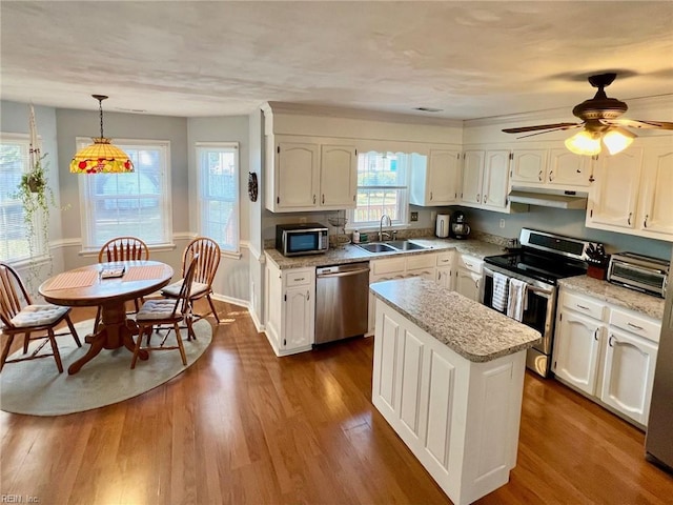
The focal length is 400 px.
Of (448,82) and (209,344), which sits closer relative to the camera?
(448,82)

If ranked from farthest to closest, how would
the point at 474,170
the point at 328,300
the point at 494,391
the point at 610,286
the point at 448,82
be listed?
the point at 474,170 > the point at 328,300 > the point at 610,286 > the point at 448,82 > the point at 494,391

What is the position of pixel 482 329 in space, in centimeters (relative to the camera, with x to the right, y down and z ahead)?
(81, 43, 224)

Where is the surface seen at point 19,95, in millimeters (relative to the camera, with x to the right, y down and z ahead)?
(-2887, -1431, 3666)

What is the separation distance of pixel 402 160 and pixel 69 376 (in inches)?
162

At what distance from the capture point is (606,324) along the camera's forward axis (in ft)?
10.0

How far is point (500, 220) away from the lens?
4.81 meters

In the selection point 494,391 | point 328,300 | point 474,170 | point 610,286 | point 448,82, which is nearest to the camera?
point 494,391

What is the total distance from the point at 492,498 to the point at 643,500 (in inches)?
34.2

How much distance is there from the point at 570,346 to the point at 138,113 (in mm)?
5159

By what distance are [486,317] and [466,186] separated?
9.06 feet

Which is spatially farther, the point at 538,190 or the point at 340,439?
the point at 538,190

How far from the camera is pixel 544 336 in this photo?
11.5 feet

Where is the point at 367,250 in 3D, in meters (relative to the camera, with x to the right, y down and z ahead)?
(0.34, -0.02, 4.44)

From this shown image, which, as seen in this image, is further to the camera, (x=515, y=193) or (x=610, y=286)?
(x=515, y=193)

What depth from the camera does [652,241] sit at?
3.32 m

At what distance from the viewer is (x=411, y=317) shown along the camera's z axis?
7.90 ft

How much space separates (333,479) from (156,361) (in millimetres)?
2136

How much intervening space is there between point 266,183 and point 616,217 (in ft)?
10.2

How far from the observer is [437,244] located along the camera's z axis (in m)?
4.75

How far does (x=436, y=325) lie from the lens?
2.27 m

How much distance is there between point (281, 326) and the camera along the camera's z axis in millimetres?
3836

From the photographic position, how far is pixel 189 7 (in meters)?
1.45
